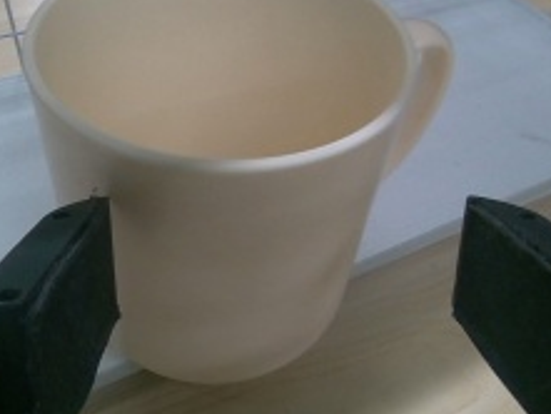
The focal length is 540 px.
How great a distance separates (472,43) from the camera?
301 mm

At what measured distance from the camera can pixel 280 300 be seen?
13.5 cm

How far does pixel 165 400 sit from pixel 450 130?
167 mm

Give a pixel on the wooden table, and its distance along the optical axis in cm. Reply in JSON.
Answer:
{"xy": [450, 400], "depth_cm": 18.2}

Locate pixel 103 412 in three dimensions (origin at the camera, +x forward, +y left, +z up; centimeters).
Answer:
(16.2, 5.3, -6.3)

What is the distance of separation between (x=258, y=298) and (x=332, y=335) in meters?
0.069

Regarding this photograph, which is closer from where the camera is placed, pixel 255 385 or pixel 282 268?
pixel 282 268

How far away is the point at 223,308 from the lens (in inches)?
5.11

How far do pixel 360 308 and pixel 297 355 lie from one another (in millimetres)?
38

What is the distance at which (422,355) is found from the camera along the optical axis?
0.191 metres

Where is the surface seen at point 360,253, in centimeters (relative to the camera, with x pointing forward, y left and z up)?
(19.6, -3.0, -1.6)

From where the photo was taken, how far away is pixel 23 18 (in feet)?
0.960

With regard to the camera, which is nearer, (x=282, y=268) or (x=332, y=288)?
(x=282, y=268)

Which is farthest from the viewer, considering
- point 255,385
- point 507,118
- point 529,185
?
point 507,118

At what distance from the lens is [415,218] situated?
8.30 inches

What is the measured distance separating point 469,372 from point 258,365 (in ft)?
0.255

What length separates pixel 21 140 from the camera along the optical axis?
21.1 centimetres

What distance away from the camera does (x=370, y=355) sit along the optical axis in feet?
0.616
